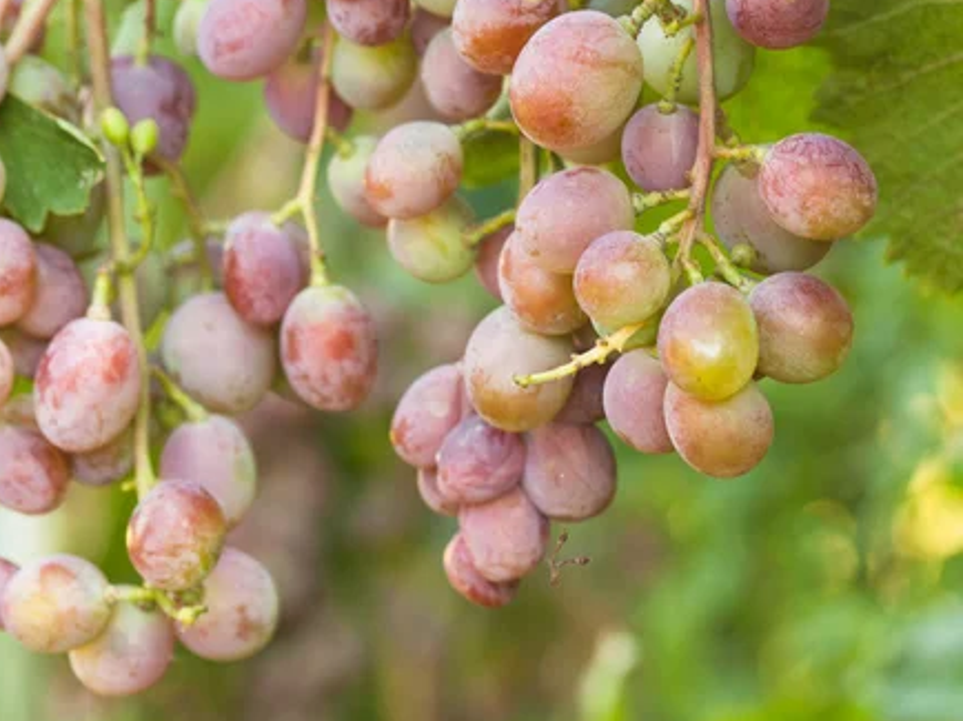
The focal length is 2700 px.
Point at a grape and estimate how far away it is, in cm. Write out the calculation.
Position in the image: (575, 80)
Opposite edges: (535, 143), (615, 23)
Span in pixels = √((615 − 535)² + (143 − 23)²) = 144 px
Physical span ≈ 2.2 cm
Depth = focal length × physical span ÷ span in pixels = 2700 × 2.2 ÷ 144 = 41.3 cm
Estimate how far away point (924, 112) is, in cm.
50.5
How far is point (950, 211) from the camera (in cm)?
51.0
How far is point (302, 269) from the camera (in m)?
0.508
